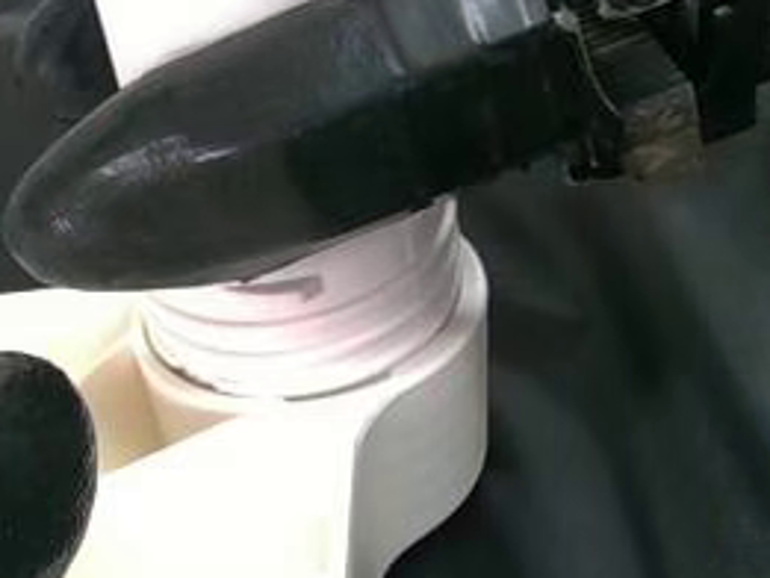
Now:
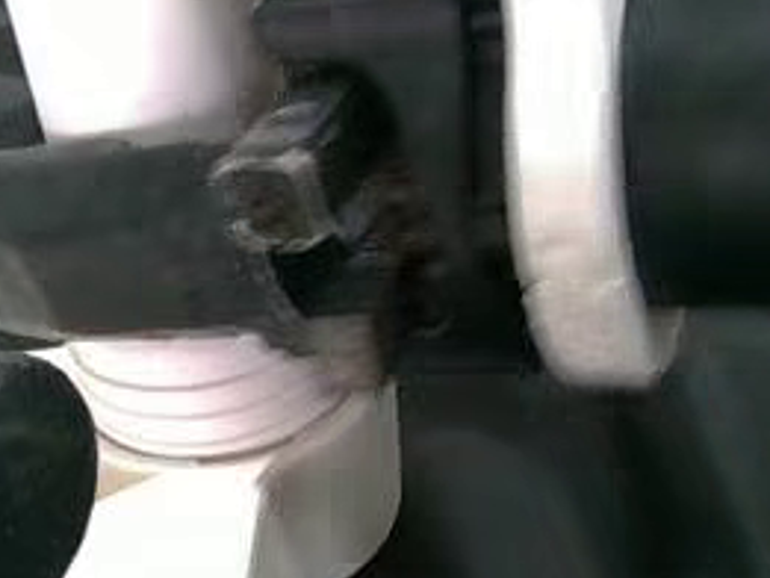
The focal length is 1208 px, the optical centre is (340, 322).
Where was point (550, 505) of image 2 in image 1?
[559, 425]
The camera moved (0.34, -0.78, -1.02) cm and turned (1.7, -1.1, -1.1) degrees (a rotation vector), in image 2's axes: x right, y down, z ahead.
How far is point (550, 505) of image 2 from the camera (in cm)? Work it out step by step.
Same point in image 1: (559, 425)
Lens distortion: small
Without the rotation = (559, 425) rotated by (-1.7, 1.1, 1.1) degrees = (581, 466)
Shift in y = 466 − 505 = -39 px
Pixels from centre = 466 − 322 = 144 px
Depth = (focal length × move down − pixels from centre × move ahead) ÷ shift = (1208 × (-0.78) − 144 × (-1.02)) ÷ (-39) = (-942.24 − (-146.88)) ÷ (-39) = -795.36 ÷ (-39) = 20.4 cm
